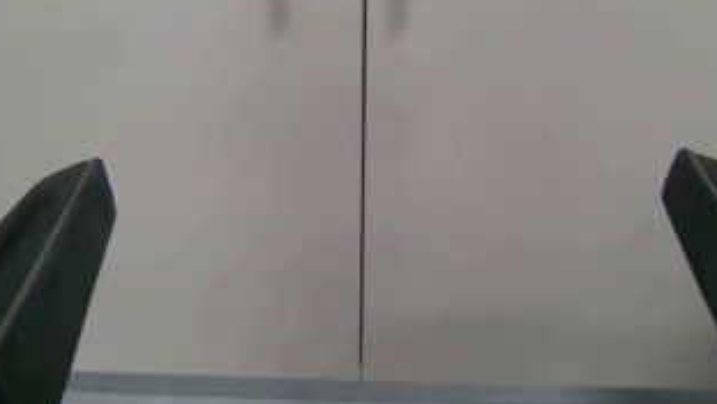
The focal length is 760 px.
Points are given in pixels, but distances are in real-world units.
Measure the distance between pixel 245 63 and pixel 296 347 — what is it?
322mm

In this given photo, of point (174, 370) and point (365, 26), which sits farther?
point (174, 370)

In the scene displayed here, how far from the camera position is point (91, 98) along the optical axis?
554mm

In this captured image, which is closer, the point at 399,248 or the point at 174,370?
the point at 399,248

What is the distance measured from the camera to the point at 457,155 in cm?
59.2

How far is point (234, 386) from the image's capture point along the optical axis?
2.814ft

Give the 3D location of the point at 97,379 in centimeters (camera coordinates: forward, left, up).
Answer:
(84.7, 30.4, -20.6)

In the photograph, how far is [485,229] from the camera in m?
0.642

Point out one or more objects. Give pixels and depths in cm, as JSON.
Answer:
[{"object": "cabinet doors", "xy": [593, 91], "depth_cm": 55.4}]

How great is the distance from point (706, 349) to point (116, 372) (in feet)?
1.963

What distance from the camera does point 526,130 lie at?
57.8cm

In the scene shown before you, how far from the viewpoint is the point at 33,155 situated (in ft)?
1.926

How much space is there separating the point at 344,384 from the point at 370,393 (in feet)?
0.116

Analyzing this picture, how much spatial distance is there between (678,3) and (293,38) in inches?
10.37

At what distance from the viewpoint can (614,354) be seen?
0.750 metres

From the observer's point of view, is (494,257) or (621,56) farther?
(494,257)

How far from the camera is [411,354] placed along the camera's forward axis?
0.750 m

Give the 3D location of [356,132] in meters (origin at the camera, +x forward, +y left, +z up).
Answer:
(0.578, 0.004, 0.053)
